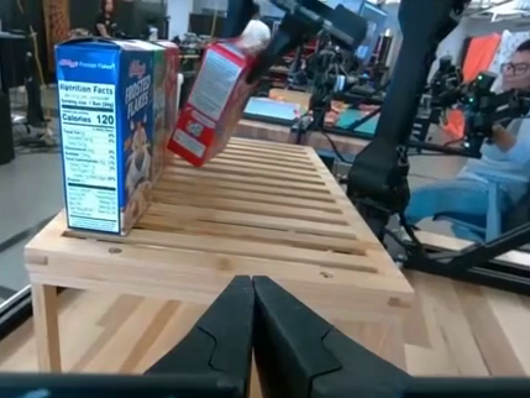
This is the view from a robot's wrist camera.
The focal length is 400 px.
the box located at 105,67 depth ... 0.223 m
the box located at 105,67 maximum length ... 0.117 m
